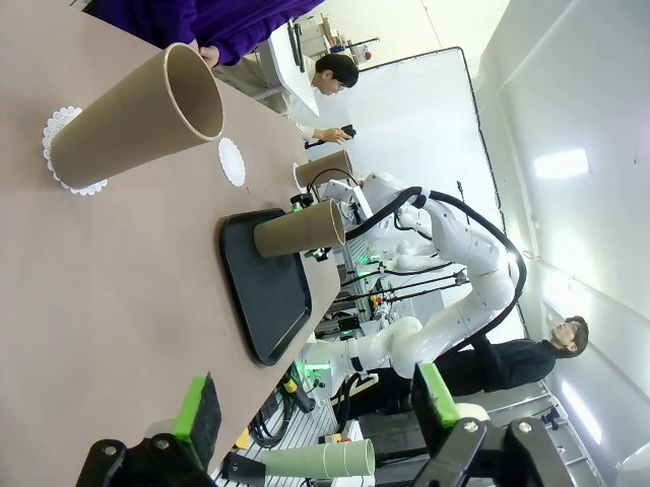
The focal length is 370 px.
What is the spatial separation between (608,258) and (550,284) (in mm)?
1047

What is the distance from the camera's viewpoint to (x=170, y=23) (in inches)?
22.79

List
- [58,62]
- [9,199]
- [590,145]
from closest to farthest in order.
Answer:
[9,199] < [58,62] < [590,145]

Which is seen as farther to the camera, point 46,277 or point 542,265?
point 542,265

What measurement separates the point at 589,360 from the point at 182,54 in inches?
138.54

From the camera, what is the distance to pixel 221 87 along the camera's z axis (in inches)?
26.99

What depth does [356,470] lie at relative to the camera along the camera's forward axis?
26.77 inches

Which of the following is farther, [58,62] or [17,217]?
[58,62]

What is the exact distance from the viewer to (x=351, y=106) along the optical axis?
3257 mm

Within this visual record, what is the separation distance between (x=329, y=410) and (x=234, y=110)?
1003 millimetres

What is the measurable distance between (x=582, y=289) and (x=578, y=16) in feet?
7.422

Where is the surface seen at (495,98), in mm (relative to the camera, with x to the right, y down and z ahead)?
(2084, -1803, 3756)

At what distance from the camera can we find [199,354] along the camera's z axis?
1.442 ft

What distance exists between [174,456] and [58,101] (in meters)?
0.354

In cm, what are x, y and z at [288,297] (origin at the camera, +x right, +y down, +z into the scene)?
(-6.4, 9.9, 78.1)

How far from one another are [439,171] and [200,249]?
10.503ft

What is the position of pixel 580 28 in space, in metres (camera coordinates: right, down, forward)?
(1.967, -1.674, 1.884)

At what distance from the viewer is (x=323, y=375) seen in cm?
106.4

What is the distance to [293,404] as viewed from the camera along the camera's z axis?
3.179 ft

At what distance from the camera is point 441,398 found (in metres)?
0.113

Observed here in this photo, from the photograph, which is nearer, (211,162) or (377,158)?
(211,162)

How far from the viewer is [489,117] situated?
388.8cm

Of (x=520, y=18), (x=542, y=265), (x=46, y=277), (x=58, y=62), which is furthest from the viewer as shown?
(x=542, y=265)
